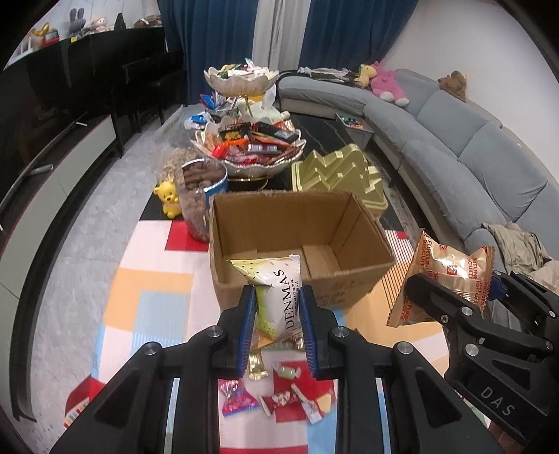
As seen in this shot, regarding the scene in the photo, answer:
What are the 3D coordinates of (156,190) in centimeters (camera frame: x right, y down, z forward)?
(-26.3, -10.2, 40.7)

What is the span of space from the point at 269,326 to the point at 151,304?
0.316m

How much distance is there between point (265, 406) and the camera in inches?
9.48

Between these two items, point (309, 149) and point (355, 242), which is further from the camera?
point (309, 149)

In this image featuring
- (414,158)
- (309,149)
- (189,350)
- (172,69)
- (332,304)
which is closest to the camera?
(189,350)

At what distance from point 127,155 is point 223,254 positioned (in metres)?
1.583

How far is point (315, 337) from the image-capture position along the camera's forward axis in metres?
0.077

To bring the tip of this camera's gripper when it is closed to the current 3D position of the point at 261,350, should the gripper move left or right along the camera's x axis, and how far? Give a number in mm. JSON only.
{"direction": "left", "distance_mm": 25}

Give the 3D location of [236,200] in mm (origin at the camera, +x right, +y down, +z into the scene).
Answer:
(-59, -53, 302)

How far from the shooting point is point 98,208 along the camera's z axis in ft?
3.151

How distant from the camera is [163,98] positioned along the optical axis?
1.474 m

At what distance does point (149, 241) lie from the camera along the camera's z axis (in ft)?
1.340

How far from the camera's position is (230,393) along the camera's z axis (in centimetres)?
23.8

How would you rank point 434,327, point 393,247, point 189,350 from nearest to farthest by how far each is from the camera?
point 189,350, point 434,327, point 393,247

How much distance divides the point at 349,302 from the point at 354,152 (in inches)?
10.53

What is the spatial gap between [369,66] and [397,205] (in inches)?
70.77

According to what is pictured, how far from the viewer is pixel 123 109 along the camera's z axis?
1.176 m

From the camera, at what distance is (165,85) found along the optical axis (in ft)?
4.541

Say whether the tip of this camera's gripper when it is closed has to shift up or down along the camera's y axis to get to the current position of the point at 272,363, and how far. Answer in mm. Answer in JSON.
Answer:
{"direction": "down", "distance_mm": 163}

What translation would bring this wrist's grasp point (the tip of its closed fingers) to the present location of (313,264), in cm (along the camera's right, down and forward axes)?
(7.1, 1.6, 27.5)

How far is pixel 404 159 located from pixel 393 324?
4.429 ft

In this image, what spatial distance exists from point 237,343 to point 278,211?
273mm

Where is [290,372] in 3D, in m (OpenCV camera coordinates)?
(0.021, 0.207, 0.283)

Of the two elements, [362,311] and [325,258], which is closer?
[362,311]

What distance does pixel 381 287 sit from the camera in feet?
1.318

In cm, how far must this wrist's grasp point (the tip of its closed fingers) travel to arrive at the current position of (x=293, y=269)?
2.1

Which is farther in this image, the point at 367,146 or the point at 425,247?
the point at 367,146
